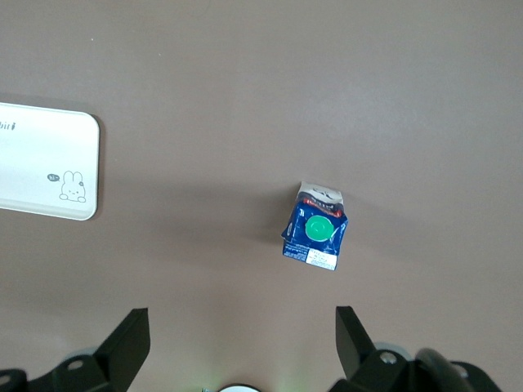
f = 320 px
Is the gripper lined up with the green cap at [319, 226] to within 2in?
no
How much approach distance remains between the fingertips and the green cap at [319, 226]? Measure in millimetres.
243mm
